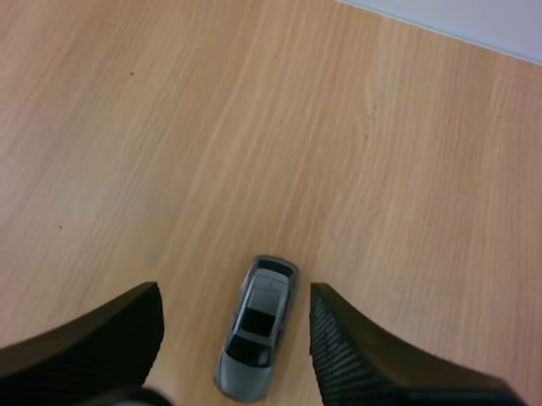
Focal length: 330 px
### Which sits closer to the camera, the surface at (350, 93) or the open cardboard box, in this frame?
no open cardboard box visible

